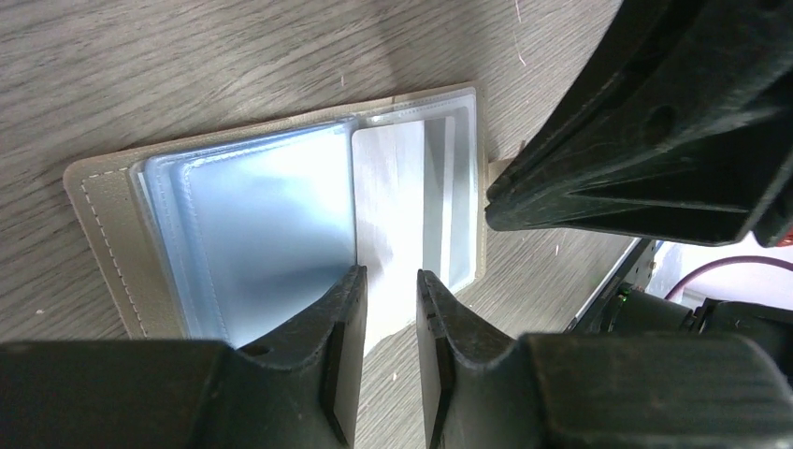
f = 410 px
To line the gripper up with the white card at column 402, row 187, it needs to move 0.5 cm to the right.
The remaining forward travel before the fingers are even with the white card at column 402, row 187 is 3.7 cm.
